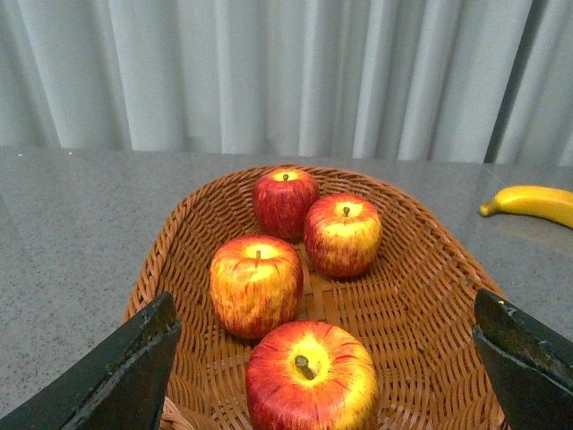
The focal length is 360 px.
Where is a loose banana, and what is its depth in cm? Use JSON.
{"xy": [533, 202], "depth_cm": 45.9}
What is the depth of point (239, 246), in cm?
25.8
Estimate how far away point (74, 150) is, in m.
0.65
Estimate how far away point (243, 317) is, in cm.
23.8
